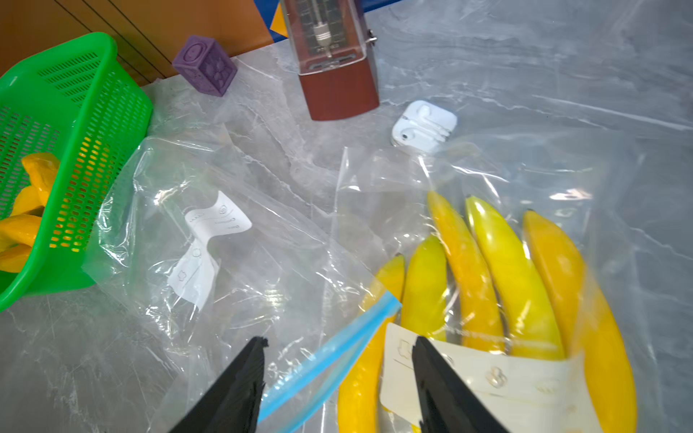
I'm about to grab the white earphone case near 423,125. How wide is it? 2.3 in or so.
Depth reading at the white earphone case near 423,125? I'd estimate 10.8 in.
